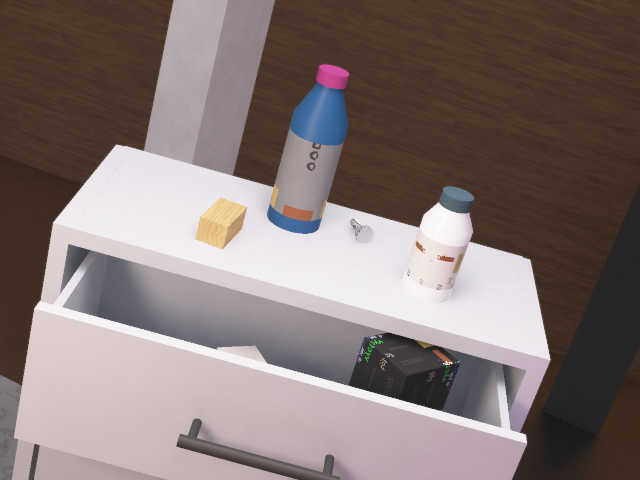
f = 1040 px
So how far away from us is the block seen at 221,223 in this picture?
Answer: I'd estimate 97.1 cm.
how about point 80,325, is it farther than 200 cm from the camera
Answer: nope
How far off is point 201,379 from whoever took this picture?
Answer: 86.1 cm or so.
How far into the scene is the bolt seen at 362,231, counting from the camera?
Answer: Roughly 106.0 cm from the viewpoint.
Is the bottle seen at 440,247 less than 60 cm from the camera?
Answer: nope
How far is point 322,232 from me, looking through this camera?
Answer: 106.7 cm or so.
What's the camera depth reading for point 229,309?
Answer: Somewhere near 107.7 cm.
